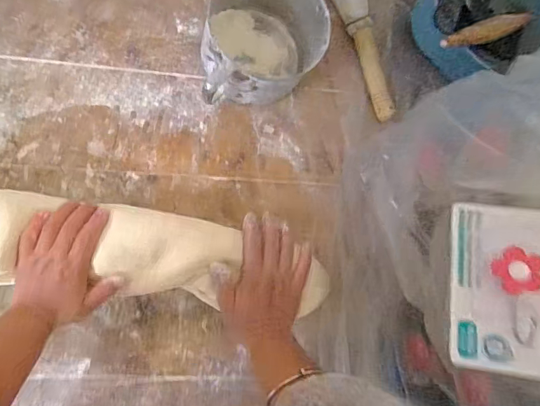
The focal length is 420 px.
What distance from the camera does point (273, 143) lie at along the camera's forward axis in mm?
573

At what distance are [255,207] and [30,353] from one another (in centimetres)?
31.4

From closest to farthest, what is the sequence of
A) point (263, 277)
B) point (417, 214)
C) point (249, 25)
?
point (417, 214) → point (263, 277) → point (249, 25)

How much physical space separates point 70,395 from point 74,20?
472 millimetres

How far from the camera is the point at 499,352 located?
37.3 cm

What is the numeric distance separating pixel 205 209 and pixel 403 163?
24.4cm

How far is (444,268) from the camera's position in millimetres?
403

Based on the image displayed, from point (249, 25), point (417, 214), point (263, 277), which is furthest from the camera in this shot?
point (249, 25)

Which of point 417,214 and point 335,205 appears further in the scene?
point 335,205

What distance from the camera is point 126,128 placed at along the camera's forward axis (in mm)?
519

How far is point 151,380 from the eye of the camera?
1.670ft

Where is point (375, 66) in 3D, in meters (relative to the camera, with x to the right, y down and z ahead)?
(0.144, -0.191, 0.611)

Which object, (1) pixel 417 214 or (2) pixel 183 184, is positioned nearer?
(1) pixel 417 214

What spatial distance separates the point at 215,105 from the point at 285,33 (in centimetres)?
14.6

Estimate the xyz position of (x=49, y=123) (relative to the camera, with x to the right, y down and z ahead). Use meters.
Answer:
(-0.277, -0.101, 0.492)

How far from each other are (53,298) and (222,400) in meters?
0.256

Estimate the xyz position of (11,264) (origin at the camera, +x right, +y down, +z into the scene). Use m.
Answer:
(-0.290, 0.069, 0.434)

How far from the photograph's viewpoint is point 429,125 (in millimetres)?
457

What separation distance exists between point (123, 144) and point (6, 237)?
17.7cm

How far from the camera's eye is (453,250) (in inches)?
15.82

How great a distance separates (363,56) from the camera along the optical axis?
0.612m

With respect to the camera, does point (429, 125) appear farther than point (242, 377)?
No

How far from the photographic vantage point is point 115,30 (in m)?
0.524
